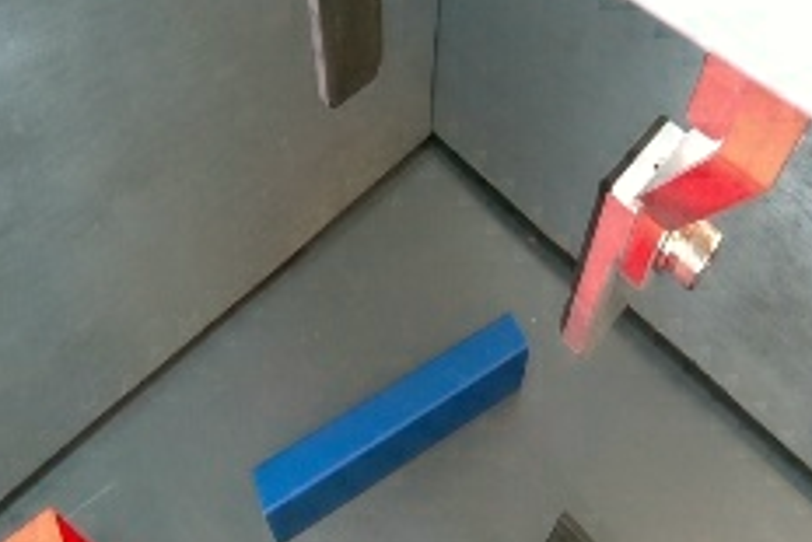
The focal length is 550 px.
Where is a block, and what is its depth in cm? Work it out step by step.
Position in the image: (323, 473)
Edge pixels: (264, 508), (523, 340)
Size in the image = sqrt((523 - 264)^2 + (508 - 340)^2) = 309 px
True size ≈ 14.6 cm
Distance = focal length * true size / size in the image = 550 * 14.6 / 309 = 26.0 cm
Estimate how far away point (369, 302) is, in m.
0.350
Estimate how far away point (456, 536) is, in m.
0.282
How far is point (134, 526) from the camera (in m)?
0.283
